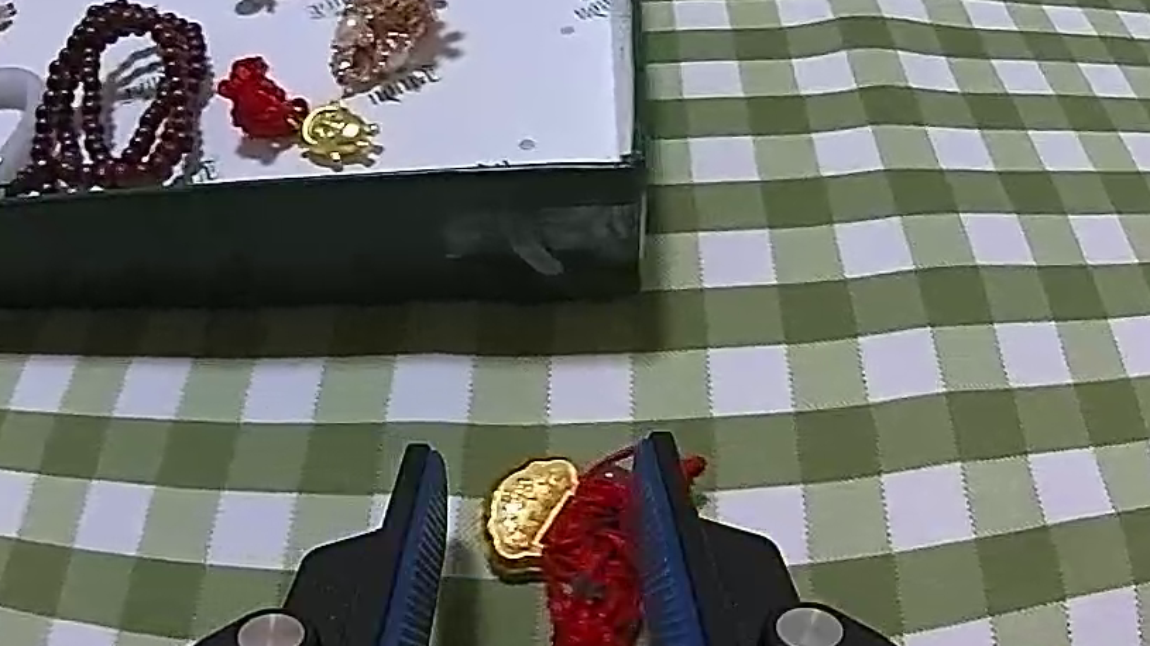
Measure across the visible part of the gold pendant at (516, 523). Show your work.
Actual size ≈ 2.0 cm
Edges: (494, 568), (548, 459)
Size in the image = √((548 - 494)² + (568 - 459)²) = 122 px
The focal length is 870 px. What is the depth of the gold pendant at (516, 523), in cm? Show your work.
Distance from the camera = focal length × actual size / size in the image = 870 × 2.0 / 122 = 14.3 cm
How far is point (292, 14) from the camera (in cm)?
23.9
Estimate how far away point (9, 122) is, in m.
0.223
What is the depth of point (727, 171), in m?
0.186
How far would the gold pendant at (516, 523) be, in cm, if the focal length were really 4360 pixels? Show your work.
Distance from the camera = focal length × actual size / size in the image = 4360 × 2.0 / 122 = 71.5 cm
